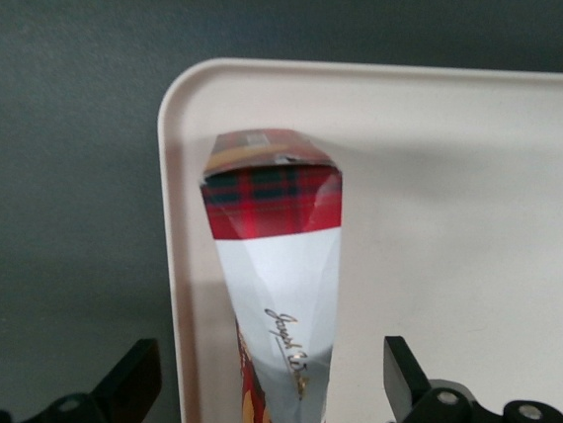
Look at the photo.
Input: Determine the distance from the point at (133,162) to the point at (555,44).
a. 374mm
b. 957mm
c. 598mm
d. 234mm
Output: d
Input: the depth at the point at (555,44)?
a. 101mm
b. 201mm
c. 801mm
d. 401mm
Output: b
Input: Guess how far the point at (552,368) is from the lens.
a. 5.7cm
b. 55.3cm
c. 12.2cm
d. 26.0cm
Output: d
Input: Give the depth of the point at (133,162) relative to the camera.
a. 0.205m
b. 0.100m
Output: a
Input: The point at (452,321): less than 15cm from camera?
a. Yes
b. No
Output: b
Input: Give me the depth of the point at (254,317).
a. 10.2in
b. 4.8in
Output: b
